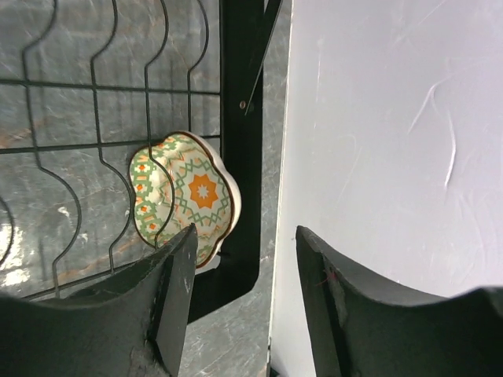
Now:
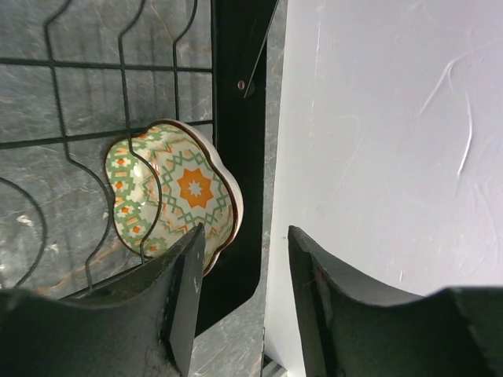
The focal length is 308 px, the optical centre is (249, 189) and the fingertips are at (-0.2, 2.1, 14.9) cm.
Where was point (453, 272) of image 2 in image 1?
[446, 280]
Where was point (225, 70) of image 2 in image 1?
[230, 93]
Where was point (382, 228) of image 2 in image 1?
[379, 238]
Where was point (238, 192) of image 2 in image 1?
[237, 192]
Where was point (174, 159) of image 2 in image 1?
[186, 166]
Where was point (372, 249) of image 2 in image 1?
[371, 258]
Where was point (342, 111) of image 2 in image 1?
[340, 130]
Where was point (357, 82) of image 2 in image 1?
[353, 105]
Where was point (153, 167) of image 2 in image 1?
[168, 173]
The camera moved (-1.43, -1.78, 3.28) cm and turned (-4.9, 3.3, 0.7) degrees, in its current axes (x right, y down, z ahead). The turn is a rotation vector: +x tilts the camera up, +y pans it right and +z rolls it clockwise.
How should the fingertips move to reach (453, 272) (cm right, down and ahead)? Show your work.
Match in image 1: (446, 280)
Lens distortion: small
Without the rotation = (446, 280) rotated by (4.9, -3.3, -0.7) degrees = (419, 247)
Disparity in x = 419 - 453 = -34 px
Pixels from centre = 419 - 249 = 170 px
Depth = (focal length * move right - pixels from centre * move ahead) / disparity = (308 * (-1.43) - 170 * 3.28) / (-34) = (-440.44 - 557.6) / (-34) = -998.04 / (-34) = 29.4 cm
Right of the camera: about 19.8 cm
Down from the camera: about 8.1 cm
Offset = (right, down, depth) - fingertips = (19.8, 8.1, 29.4) - (-0.2, 2.1, 14.9) = (20.0, 6.0, 14.5) cm
Between the fingers? no
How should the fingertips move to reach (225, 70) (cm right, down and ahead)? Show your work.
Match in image 1: (230, 93)
Lens distortion: small
Without the rotation = (230, 93) rotated by (4.9, -3.3, -0.7) degrees = (210, 63)
Disparity in x = 210 - 225 = -15 px
Pixels from centre = 210 - 249 = -39 px
Depth = (focal length * move right - pixels from centre * move ahead) / disparity = (308 * (-1.43) - (-39) * 3.28) / (-15) = (-440.44 - (-127.92)) / (-15) = -312.52 / (-15) = 20.8 cm
Right of the camera = (x - centre x) * depth / focal length = (225 - 249) * 20.8 / 308 = -1.6 cm
Down from the camera = (y - centre y) * depth / focal length = (70 - 189) * 20.8 / 308 = -8.0 cm
Offset = (right, down, depth) - fingertips = (-1.6, -8.0, 20.8) - (-0.2, 2.1, 14.9) = (-1.4, -10.1, 5.9) cm
Between the fingers? no
